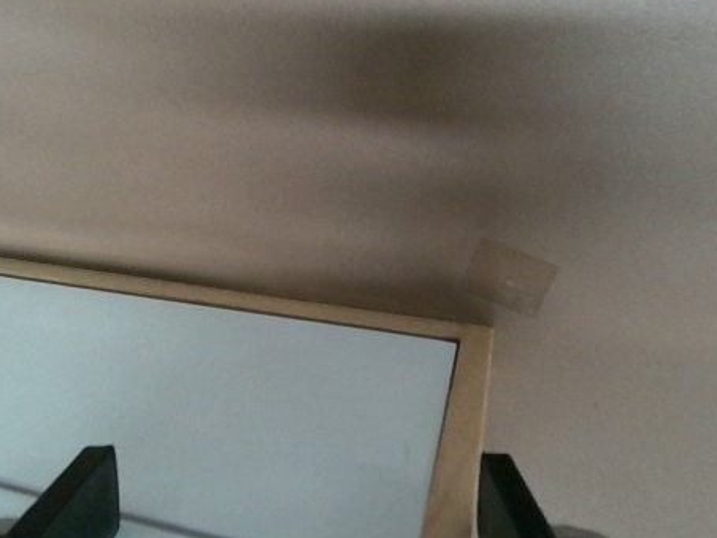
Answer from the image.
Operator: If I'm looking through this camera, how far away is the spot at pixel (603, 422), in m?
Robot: Maybe 0.225 meters.
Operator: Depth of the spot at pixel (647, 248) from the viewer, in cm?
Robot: That's 19.5 centimeters.
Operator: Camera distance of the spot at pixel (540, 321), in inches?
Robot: The spot at pixel (540, 321) sits about 8.5 inches away.
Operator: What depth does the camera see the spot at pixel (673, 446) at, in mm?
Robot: 222 millimeters from the camera.
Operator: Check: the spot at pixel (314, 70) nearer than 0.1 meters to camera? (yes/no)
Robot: No.
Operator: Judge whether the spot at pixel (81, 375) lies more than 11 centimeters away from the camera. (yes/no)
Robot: Yes.
